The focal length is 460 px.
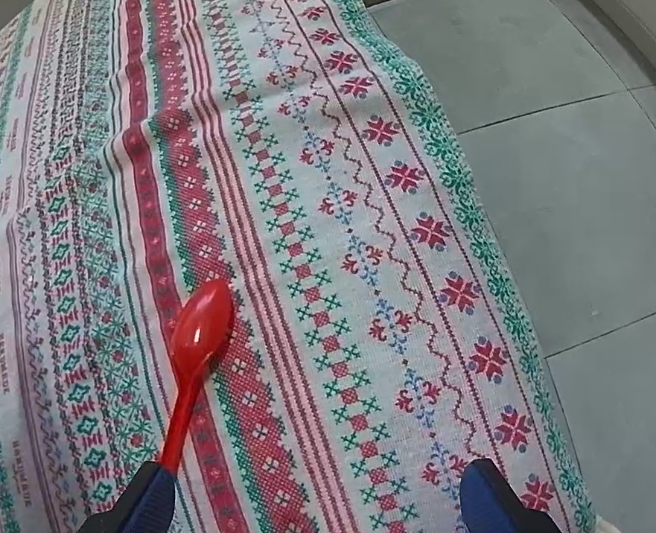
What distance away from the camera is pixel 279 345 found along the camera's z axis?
0.193 meters

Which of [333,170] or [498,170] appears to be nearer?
[333,170]

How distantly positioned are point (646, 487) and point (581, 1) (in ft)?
2.430

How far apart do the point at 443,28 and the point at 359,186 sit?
57.8cm

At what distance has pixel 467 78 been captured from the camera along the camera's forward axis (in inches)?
23.43

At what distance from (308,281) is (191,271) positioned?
0.197 ft

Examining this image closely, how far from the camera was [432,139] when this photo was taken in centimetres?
20.9

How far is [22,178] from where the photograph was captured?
11.60 inches

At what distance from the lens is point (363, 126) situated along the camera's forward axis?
21.6 centimetres

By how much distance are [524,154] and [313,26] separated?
38.0 centimetres

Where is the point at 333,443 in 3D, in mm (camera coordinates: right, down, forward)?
(2, 70, 173)

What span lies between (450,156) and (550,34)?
22.82 inches

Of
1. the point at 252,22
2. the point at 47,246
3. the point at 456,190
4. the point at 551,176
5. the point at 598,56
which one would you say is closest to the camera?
the point at 456,190

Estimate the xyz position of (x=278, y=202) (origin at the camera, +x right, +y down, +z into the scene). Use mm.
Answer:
(-23, -30, 215)

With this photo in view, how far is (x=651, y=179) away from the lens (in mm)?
482

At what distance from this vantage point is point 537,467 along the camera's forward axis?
15.2cm

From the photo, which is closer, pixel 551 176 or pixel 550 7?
pixel 551 176

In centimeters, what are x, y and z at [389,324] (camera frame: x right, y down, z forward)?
(2.5, 2.3, 18.3)

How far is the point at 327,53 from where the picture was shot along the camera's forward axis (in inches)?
9.32

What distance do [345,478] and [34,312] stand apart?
0.210m

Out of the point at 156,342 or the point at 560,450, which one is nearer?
the point at 560,450

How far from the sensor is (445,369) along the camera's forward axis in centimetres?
17.0

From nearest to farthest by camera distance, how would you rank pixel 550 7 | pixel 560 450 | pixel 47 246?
pixel 560 450
pixel 47 246
pixel 550 7
